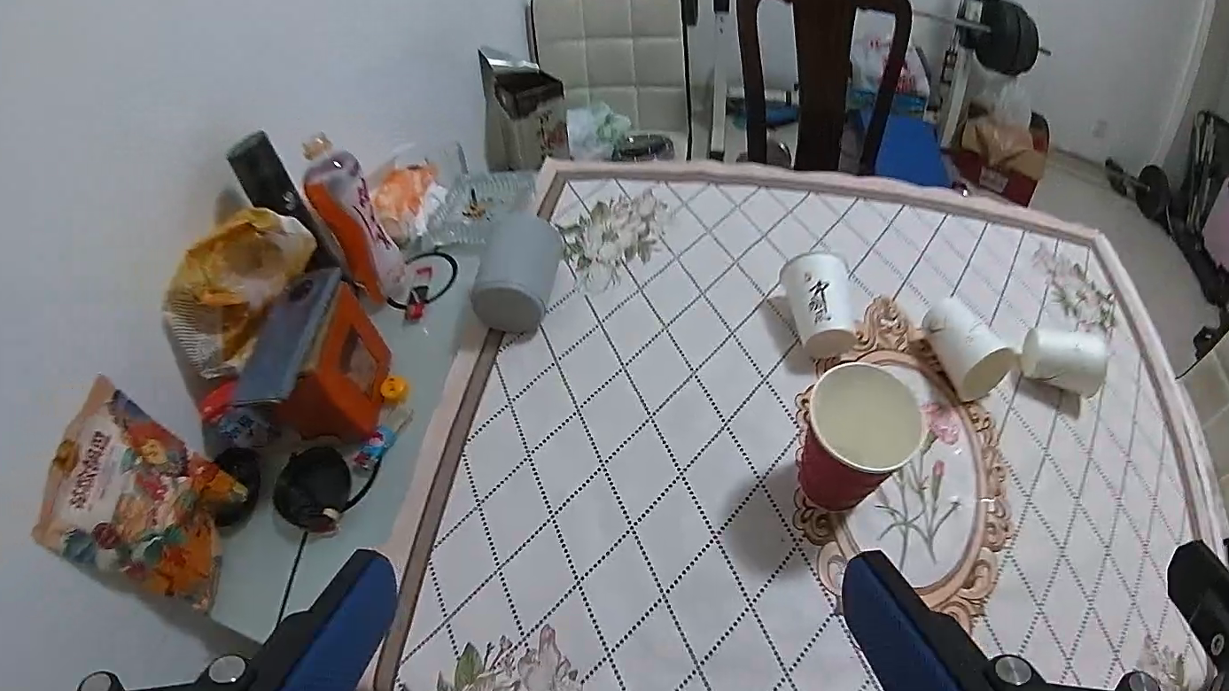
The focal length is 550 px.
If the camera pans steadily, which direction, right or left, makes the red paper cup near (857, 434) drop out of view soonest? left
In the camera's image, would moving the grey cup near (517, 273) straight to the right head it toward the red paper cup near (857, 434)? yes
